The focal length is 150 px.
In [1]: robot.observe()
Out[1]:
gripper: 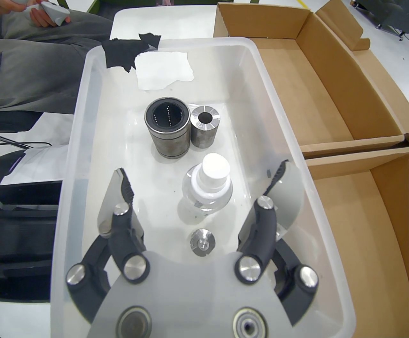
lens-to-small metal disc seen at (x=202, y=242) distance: 7.1 inches
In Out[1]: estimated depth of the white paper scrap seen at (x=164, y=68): 7.8 inches
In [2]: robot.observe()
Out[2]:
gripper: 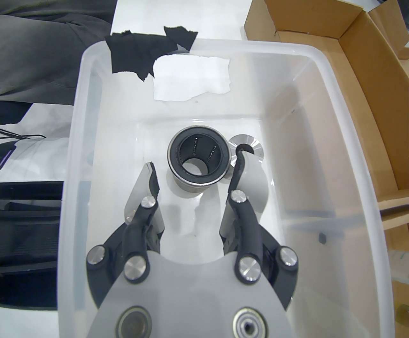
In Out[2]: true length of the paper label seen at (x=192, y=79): 2.8 inches
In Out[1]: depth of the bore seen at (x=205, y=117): 7.9 inches
